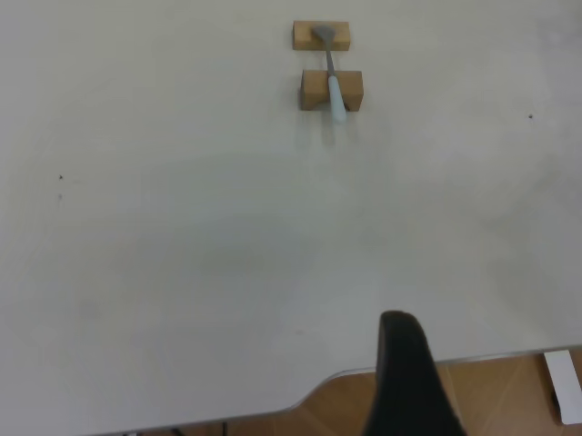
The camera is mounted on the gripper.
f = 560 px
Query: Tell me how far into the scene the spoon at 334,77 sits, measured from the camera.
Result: Approximately 0.547 metres.
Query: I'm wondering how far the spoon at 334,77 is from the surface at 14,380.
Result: That's roughly 0.384 metres.
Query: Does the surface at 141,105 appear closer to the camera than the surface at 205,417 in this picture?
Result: No.
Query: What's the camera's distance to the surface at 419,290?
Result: Looks like 0.493 metres.
